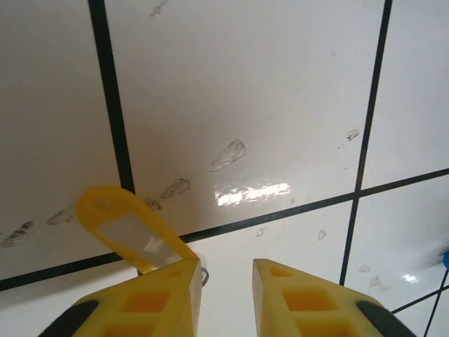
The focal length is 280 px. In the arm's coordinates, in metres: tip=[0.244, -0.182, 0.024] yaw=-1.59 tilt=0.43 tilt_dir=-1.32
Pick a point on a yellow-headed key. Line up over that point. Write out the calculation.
Yellow-headed key: pixel (123, 225)
Spot straight below the gripper: (210, 245)
Offset right in the image ≈ -0.030 m
Offset up in the image ≈ 0.016 m
Image right, in the arm's axes = (cos(yaw), sin(yaw)) = (cos(-1.59), sin(-1.59)) = (-0.019, -1.000)
Image up, in the arm's axes = (-sin(yaw), cos(yaw)) = (1.000, -0.019)
Move = offset right * image right + offset up * image up = -0.030 * (-0.019, -1.000) + 0.016 * (1.000, -0.019) = (0.017, 0.030) m
Goal = tip + move = (0.244, -0.182) + (0.017, 0.030) = (0.261, -0.152) m
Length of the move = sqrt(0.017^2 + 0.030^2) = 0.034 m
Lined up already (within 0.02 m)? 0.034 >= 0.02, so no
